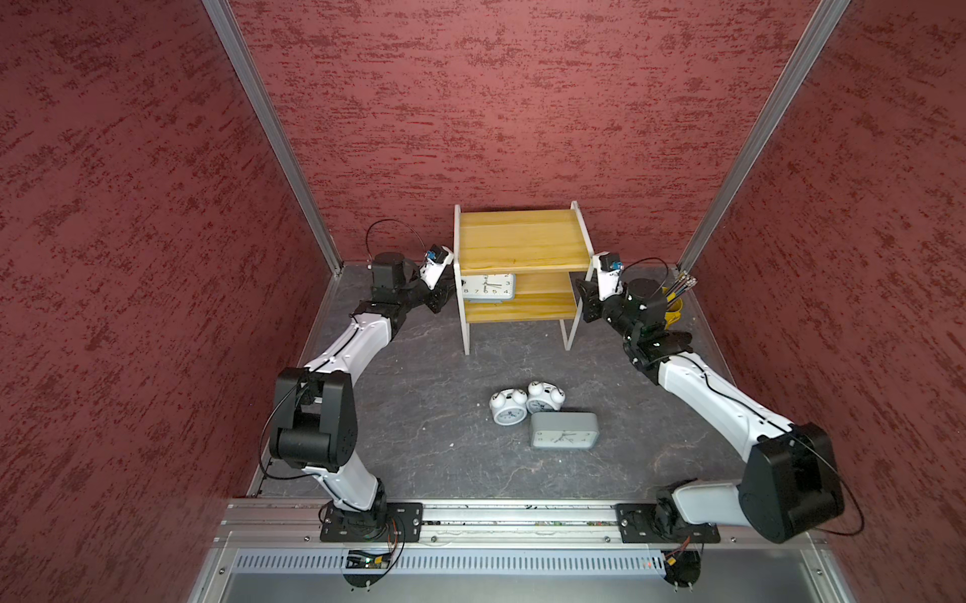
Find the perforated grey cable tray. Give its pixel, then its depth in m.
(646, 561), 0.720 m
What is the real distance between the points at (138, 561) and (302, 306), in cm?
62.9
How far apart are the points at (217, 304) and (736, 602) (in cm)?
166.0
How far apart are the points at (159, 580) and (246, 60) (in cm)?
100.3
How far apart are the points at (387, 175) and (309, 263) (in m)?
0.37
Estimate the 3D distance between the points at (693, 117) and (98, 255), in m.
1.17
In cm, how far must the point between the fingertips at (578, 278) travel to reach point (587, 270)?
5.3
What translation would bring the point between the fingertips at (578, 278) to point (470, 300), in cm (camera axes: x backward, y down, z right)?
-10.1, 5.0, -24.9
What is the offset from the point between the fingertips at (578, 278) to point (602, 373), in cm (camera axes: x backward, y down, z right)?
-16.0, 24.8, 10.3
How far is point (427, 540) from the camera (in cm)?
74.3
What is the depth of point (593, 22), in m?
0.73
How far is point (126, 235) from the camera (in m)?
0.55
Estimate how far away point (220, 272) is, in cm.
74.3
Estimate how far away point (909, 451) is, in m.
0.59
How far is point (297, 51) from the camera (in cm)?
78.2
